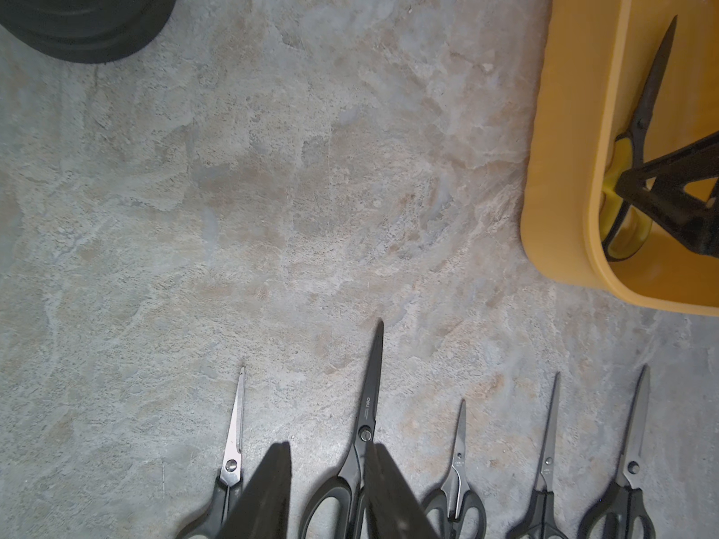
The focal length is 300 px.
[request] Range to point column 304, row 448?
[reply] 205mm.
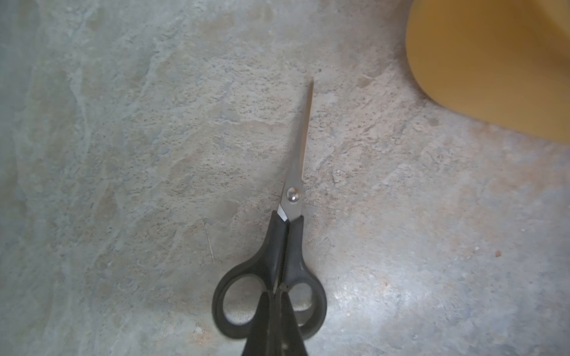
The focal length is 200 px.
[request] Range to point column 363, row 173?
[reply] 115mm.
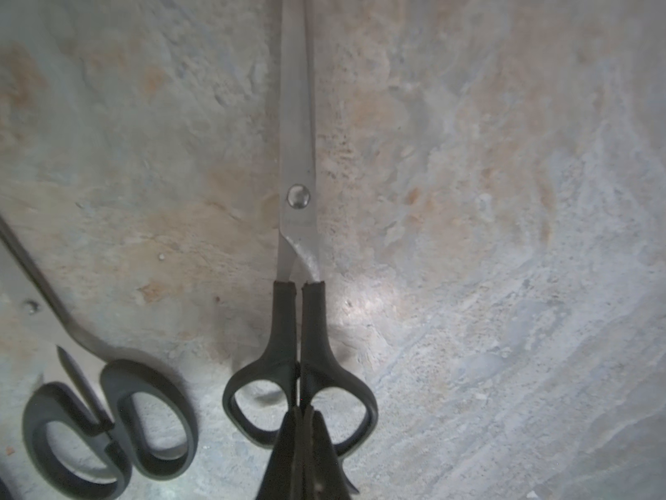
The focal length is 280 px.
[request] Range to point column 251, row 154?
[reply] 79mm.
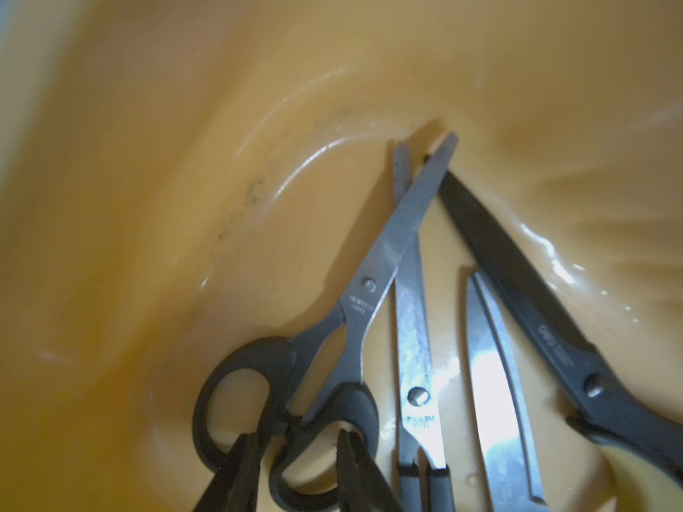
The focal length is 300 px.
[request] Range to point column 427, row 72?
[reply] 86mm.
